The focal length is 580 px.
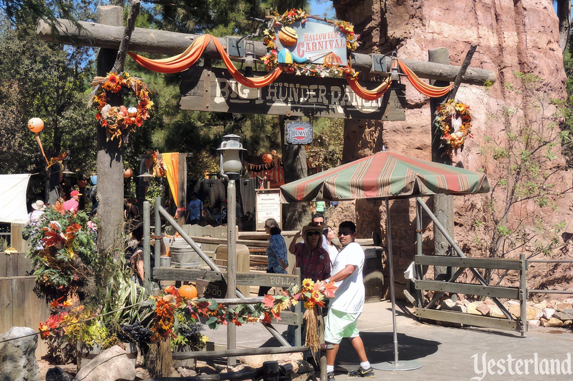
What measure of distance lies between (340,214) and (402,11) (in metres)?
4.54

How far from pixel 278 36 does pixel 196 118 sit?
40.1 feet

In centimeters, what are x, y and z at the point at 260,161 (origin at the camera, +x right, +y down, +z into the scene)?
(-86, -95, 1919)

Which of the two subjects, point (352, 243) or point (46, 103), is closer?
point (352, 243)

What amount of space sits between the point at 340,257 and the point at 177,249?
4.57 m

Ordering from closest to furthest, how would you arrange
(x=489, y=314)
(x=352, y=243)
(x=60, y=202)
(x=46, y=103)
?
(x=352, y=243)
(x=60, y=202)
(x=489, y=314)
(x=46, y=103)

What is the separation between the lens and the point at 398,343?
26.0 ft

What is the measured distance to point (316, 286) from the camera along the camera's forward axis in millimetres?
5559

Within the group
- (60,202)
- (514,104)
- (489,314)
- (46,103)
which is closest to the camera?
(60,202)

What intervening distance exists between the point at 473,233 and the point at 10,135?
68.2 feet

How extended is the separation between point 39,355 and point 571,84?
18658mm

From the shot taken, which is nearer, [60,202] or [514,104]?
[60,202]

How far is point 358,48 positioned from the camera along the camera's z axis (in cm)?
1242

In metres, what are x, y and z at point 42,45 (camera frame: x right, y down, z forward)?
(-10.48, -6.20, 24.84)

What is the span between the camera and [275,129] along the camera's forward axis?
66.1ft

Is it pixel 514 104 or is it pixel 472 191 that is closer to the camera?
pixel 472 191

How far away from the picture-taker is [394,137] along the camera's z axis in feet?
36.7

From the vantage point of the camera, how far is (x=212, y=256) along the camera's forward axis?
12.4m

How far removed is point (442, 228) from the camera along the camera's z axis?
954 centimetres

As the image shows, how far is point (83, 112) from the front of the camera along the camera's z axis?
2548 centimetres

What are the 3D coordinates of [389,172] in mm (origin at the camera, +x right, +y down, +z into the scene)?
(1129, -197, 6344)

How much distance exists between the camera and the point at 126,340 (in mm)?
6484

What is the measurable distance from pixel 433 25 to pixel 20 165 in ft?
67.7
